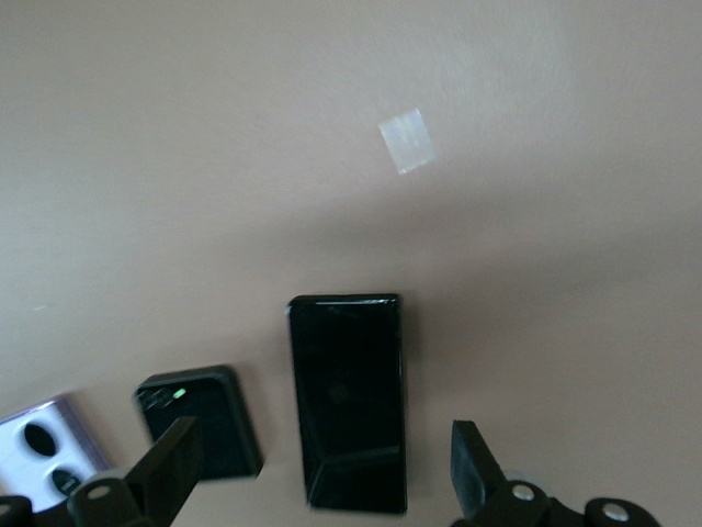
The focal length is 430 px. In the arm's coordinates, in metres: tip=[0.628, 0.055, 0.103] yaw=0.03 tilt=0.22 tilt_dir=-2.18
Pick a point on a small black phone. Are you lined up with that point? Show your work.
Small black phone: at (344, 335)
Spot straight below the gripper: (359, 326)
Gap right in the picture: about -0.009 m
Gap up in the picture: about -0.006 m
Picture right, in the arm's axes = (cos(yaw), sin(yaw)) = (cos(0.03), sin(0.03)) = (1.000, 0.030)
Picture up, in the arm's axes = (-sin(yaw), cos(yaw)) = (-0.030, 1.000)
Move = gap right * picture right + gap up * picture up = -0.009 * (1.000, 0.030) + (-0.006) * (-0.030, 1.000) = (-0.009, -0.006) m
Goal = tip + move = (0.628, 0.055) + (-0.009, -0.006) = (0.619, 0.049) m
Length of the move = sqrt((-0.009)^2 + (-0.006)^2) = 0.011 m
Lined up (within 0.02 m)? 0.011 < 0.02, so yes
